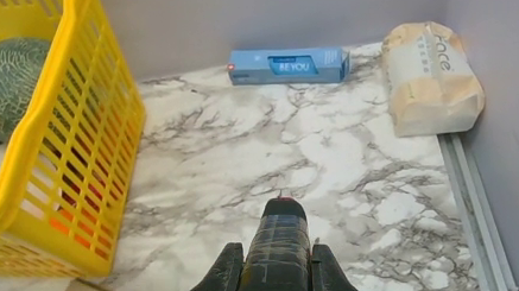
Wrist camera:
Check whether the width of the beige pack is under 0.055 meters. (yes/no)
No

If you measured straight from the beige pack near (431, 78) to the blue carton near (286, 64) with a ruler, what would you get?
~0.207 meters

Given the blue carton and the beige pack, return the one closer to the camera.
The beige pack is nearer.

